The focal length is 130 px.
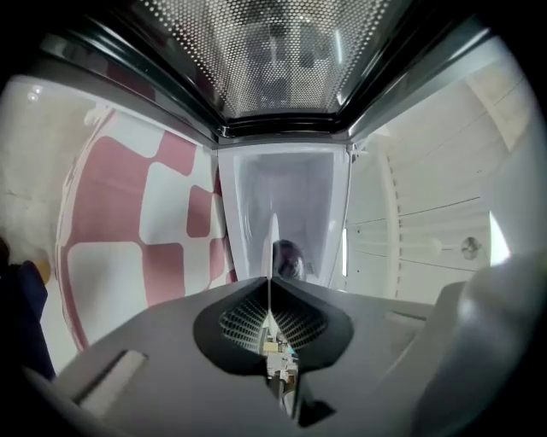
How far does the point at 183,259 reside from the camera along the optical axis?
15.3 centimetres

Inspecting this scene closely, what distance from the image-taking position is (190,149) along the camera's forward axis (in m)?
0.162

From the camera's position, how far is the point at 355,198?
3137 mm

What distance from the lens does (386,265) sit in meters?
1.841

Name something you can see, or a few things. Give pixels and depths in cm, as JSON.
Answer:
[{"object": "eggplant", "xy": [288, 256], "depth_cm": 12.2}]

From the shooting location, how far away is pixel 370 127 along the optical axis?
10.9 centimetres

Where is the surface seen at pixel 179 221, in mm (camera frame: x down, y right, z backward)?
(8, -121, -150)

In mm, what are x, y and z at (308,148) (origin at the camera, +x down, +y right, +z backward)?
(-113, 63, -195)

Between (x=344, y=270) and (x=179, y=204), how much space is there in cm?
370.2

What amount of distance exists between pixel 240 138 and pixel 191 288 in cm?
23.2

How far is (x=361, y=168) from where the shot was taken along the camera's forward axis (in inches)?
100.44

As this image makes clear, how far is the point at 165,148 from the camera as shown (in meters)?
0.118

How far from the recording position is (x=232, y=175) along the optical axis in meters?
0.225

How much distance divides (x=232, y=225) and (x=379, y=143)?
2.606 m

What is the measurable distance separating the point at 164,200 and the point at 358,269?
3869 millimetres

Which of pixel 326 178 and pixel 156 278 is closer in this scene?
pixel 156 278

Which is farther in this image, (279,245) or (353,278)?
(353,278)

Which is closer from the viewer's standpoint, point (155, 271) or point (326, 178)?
point (155, 271)
